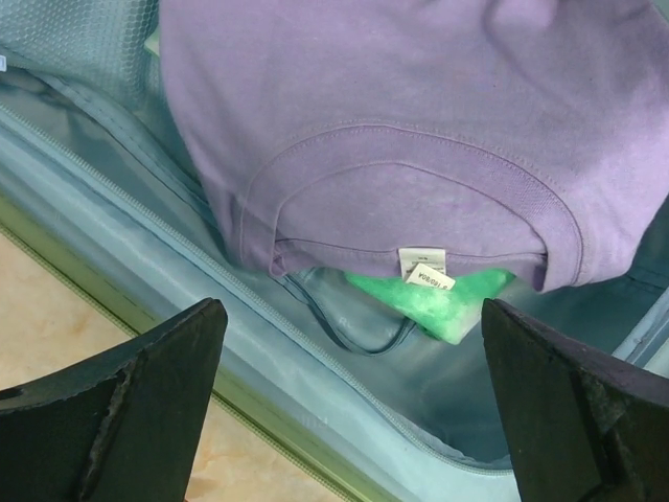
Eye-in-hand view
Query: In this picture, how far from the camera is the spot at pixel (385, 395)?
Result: 32.1 cm, roughly.
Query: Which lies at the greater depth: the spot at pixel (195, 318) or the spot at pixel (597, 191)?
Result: the spot at pixel (597, 191)
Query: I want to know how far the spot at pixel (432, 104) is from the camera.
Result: It's roughly 23.0 cm from the lens.
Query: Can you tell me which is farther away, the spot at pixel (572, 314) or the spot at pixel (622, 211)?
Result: The spot at pixel (572, 314), by depth.
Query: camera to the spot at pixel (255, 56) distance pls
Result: The depth is 22.2 cm.
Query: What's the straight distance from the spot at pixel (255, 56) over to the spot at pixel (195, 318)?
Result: Somewhere around 15.0 cm.
